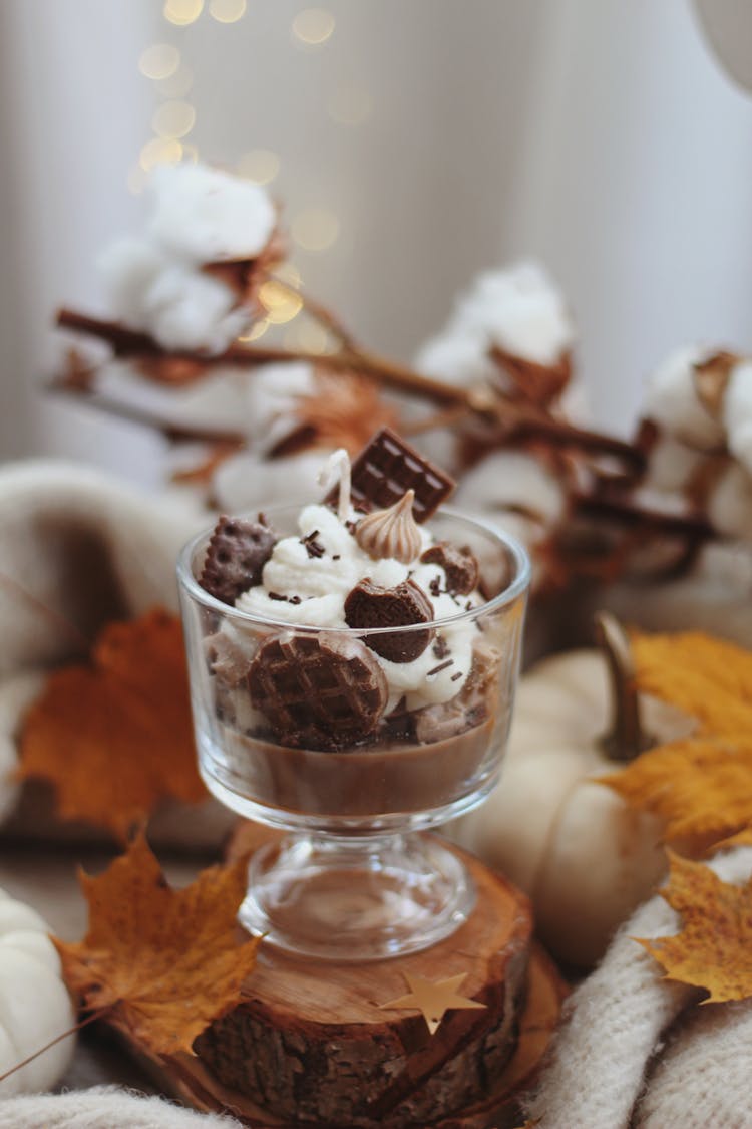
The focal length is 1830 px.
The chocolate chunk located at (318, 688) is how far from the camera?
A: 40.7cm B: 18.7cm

A: 40.7cm

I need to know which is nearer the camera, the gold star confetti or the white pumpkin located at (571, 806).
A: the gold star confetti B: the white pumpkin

A: the gold star confetti

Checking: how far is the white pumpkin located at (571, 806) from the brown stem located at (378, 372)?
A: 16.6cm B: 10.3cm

A: 16.6cm

